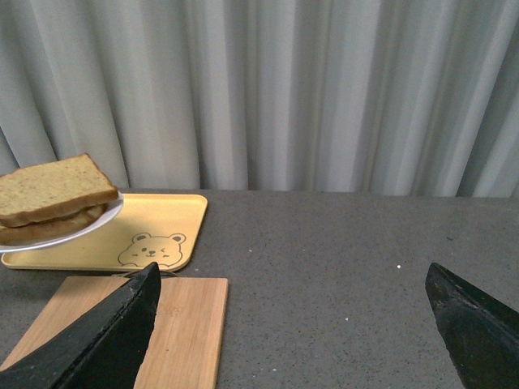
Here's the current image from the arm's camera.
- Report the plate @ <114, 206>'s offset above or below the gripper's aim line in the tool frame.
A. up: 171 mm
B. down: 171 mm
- B. down: 171 mm
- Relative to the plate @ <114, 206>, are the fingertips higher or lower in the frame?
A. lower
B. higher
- A. lower
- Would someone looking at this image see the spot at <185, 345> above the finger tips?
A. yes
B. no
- B. no
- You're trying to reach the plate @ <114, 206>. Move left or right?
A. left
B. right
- A. left
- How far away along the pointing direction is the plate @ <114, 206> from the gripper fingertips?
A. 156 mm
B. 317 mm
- B. 317 mm
